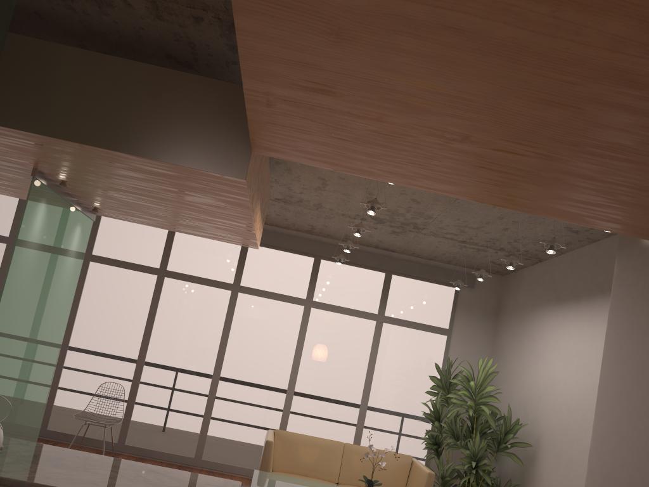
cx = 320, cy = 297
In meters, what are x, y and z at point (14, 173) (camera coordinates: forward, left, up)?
(4.36, 2.38, 0.97)

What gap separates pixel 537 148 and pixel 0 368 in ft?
12.9

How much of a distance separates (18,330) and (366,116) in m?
3.26

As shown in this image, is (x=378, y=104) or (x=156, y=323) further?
(x=156, y=323)

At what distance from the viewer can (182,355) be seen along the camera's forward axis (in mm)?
7520

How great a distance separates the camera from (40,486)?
239 centimetres

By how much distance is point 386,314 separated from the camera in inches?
307

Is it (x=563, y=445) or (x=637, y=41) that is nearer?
(x=637, y=41)

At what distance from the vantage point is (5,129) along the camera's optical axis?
3295mm

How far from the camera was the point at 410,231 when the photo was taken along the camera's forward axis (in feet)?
21.8

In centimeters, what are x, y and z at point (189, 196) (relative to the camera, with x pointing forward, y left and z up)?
(400, 94, 72)

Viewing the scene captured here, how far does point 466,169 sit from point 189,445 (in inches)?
226

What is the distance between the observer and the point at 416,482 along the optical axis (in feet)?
19.6

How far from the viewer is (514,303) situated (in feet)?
24.2

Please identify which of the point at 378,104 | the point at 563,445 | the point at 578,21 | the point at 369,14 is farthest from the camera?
the point at 563,445

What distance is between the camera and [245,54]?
227 cm

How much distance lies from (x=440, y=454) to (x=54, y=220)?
5.12m

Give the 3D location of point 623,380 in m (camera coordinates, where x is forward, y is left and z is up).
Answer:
(3.56, -1.93, -0.53)

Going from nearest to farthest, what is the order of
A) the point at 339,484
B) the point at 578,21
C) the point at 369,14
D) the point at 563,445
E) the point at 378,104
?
the point at 578,21 < the point at 369,14 < the point at 378,104 < the point at 563,445 < the point at 339,484

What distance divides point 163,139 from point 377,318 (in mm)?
4911

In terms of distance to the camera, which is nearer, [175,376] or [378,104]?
[378,104]

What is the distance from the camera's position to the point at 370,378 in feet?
25.1

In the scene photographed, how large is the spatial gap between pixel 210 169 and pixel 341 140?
87 centimetres
